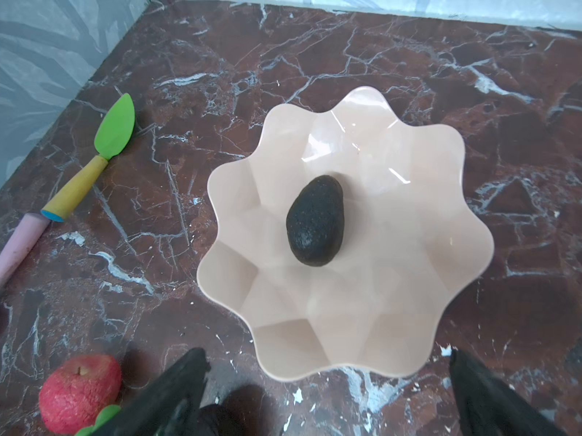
**If you cropped inward from the right edge of this photo, which would be cut off first, the red fruit at (82, 386) or the avocado at (315, 223)?
1) the avocado 2) the red fruit**
1

**If this photo were printed and then turned round through a half circle, which side would the red fruit at (82, 386) be on, right or left?
1) left 2) right**
2

